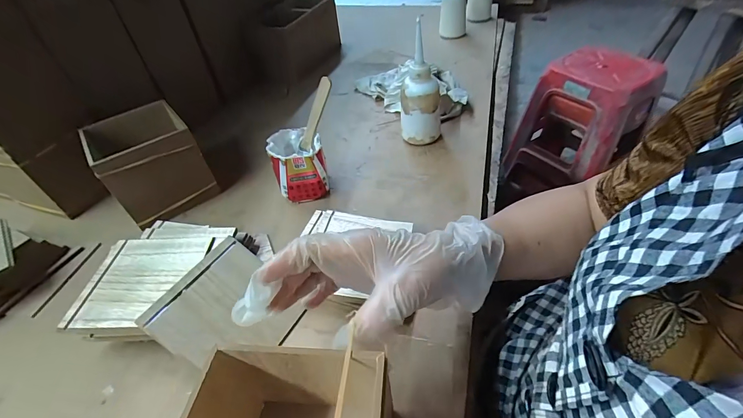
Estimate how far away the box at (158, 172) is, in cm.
46.3
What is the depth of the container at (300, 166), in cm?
46.5
